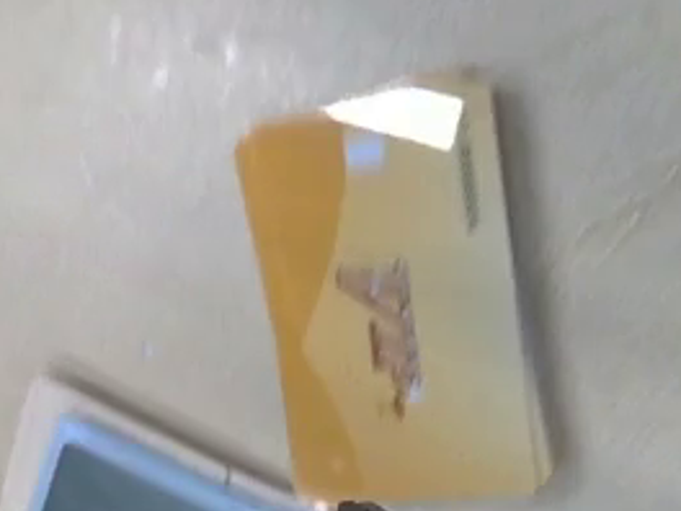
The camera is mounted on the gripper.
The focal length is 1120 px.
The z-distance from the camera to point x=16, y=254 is 29.1 cm.
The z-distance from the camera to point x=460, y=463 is 24.0 cm.
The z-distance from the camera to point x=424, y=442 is 24.3 cm.
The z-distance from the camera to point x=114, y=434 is 27.7 cm.
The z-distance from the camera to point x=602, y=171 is 23.9 cm.
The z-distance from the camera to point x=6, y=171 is 29.1 cm.
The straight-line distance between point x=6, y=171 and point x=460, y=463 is 14.1 cm.
